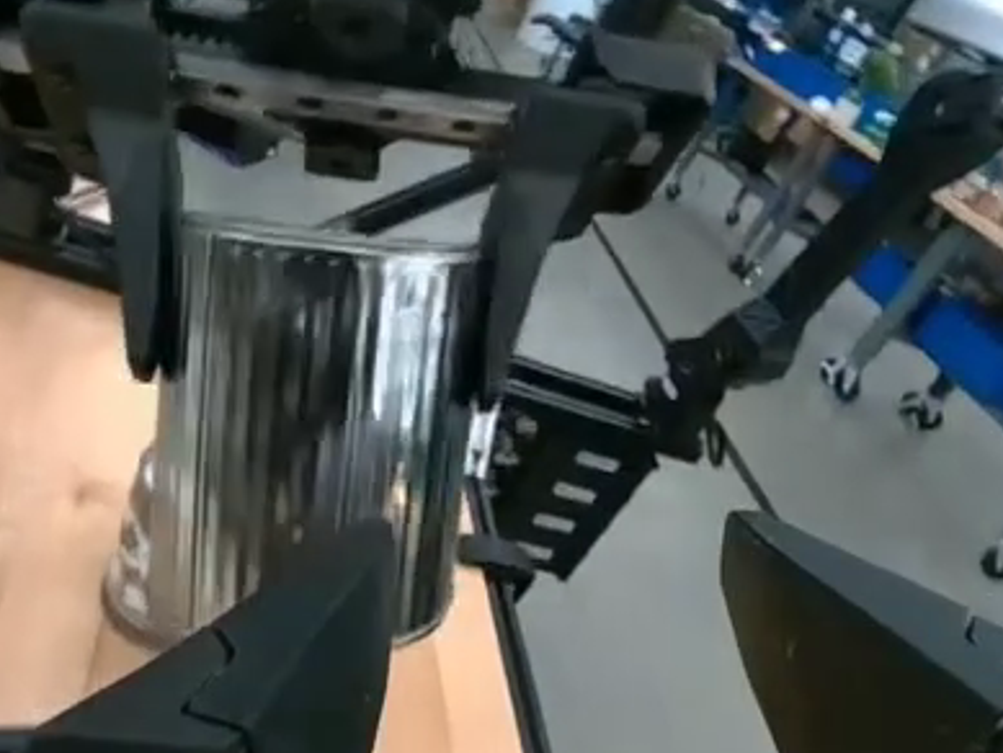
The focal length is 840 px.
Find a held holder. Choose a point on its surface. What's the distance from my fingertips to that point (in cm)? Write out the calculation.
Where the fingertips would meet: at (553, 543), depth: about 11.0 cm
Held holder: at (302, 444), depth: about 17.1 cm
Ahead = object depth - fingertip depth = 17.1 - 11.0 = 6.1 cm
Right of the fingertips: about -4.5 cm
Down from the fingertips: about -0.9 cm
Distance = sqrt(ahead^2 + right^2 + down^2) = sqrt(6.1^2 + (-4.5)^2 + (-0.9)^2) = 7.6 cm
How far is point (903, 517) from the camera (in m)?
3.096
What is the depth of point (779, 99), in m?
4.992
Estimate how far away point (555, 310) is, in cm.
318.1
